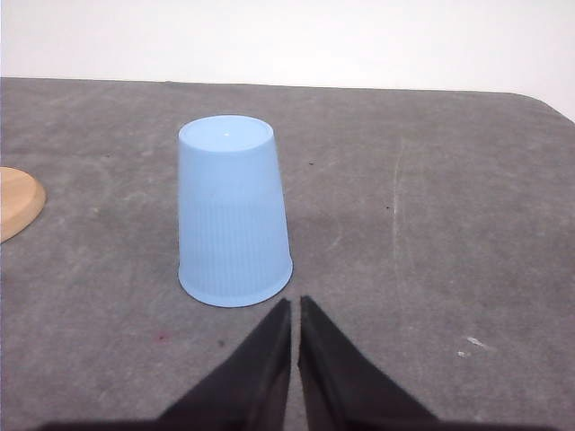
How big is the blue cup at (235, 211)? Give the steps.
Actual size ≈ 12.6 cm
Edges: (235, 115), (235, 306)
Apparent size = 306 - 115 = 191 px
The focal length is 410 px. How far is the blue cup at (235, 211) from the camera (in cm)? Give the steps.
Distance = focal length * actual size / apparent size = 410 * 12.6 / 191 = 27.0 cm
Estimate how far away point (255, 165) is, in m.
0.235
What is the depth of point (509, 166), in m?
0.460
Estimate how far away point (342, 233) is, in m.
0.344
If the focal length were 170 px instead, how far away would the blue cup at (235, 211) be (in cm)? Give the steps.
Distance = focal length * actual size / apparent size = 170 * 12.6 / 191 = 11.2 cm
